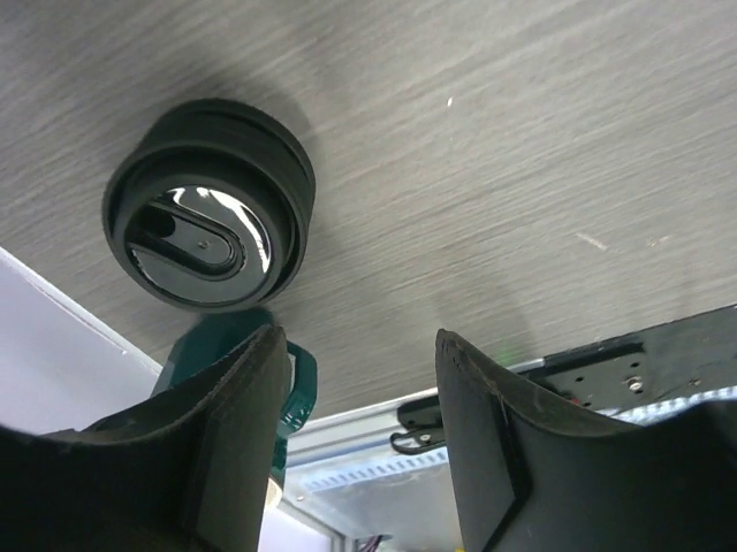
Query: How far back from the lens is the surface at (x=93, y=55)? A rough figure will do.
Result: From the look of it, the surface at (x=93, y=55) is 194 mm from the camera.
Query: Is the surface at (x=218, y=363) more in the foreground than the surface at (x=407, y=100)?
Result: Yes.
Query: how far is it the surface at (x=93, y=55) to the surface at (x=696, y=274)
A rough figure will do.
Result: The real-world distance between the surface at (x=93, y=55) and the surface at (x=696, y=274) is approximately 352 mm.
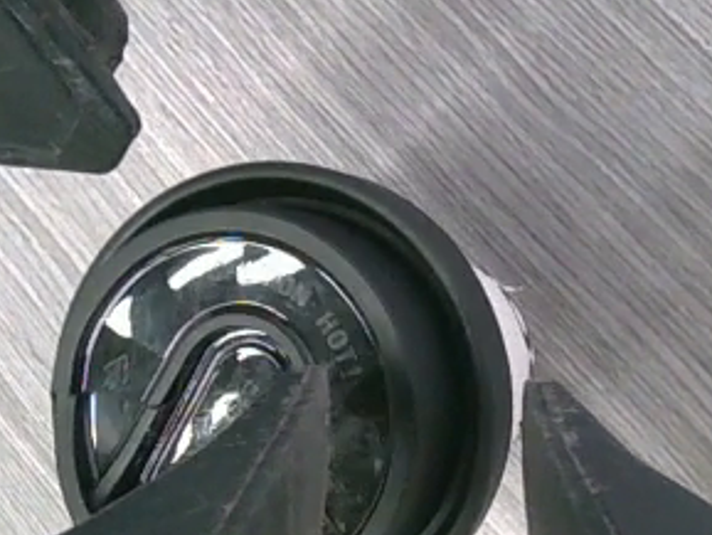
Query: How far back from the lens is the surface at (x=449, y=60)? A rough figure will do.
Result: From the look of it, the surface at (x=449, y=60) is 282 mm from the camera.
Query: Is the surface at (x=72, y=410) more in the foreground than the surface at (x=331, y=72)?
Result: Yes.
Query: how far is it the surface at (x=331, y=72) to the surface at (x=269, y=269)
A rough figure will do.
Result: The real-world distance between the surface at (x=331, y=72) and the surface at (x=269, y=269) is approximately 148 mm.
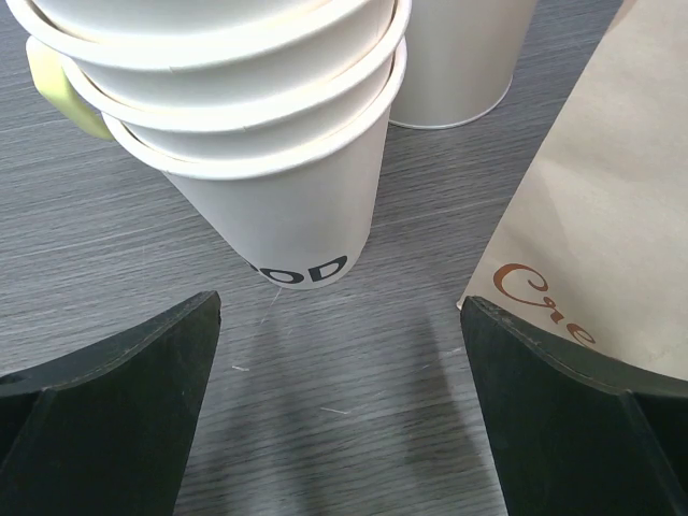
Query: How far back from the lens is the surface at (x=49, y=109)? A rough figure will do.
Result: From the look of it, the surface at (x=49, y=109) is 278 mm from the camera.
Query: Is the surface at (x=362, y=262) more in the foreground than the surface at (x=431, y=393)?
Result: No.
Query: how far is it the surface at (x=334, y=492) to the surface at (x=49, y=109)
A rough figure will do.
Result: The real-world distance between the surface at (x=334, y=492) and the surface at (x=49, y=109) is approximately 295 mm.
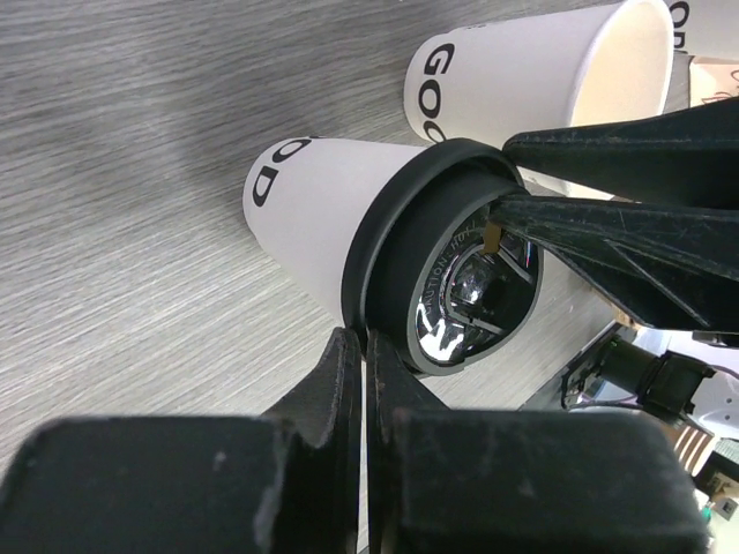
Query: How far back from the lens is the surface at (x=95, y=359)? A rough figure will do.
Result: From the look of it, the surface at (x=95, y=359) is 204 mm from the camera.
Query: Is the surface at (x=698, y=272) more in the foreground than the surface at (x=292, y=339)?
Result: Yes.
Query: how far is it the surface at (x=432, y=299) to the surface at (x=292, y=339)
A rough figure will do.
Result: The real-world distance between the surface at (x=432, y=299) and the surface at (x=292, y=339) is approximately 148 mm.
